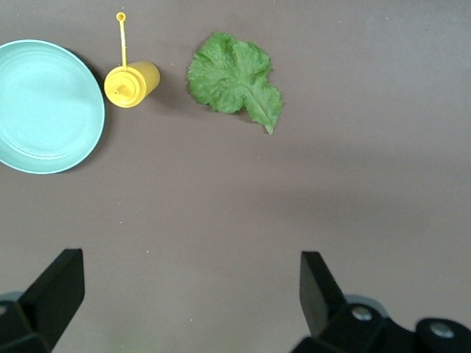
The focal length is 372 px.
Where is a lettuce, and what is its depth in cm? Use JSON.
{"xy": [235, 77], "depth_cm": 53.3}
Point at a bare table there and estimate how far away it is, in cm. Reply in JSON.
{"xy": [188, 286], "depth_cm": 62.6}
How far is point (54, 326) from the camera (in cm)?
12.3
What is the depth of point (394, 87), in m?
0.561
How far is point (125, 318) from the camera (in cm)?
63.7
